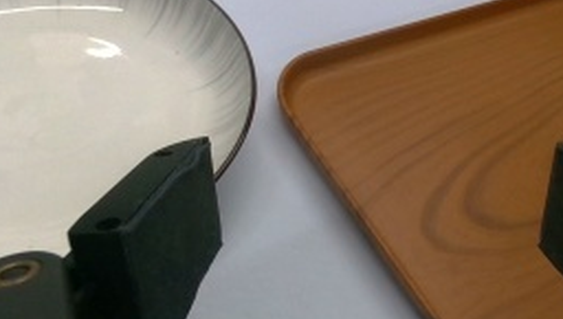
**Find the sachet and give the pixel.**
I can't tell, because I don't see any sachet.

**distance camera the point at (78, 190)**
The point at (78, 190) appears at a camera distance of 8.2 in.

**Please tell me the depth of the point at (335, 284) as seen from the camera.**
The point at (335, 284) lies at roughly 7.7 in from the camera.

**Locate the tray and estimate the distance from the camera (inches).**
(544, 139), 10.0 in

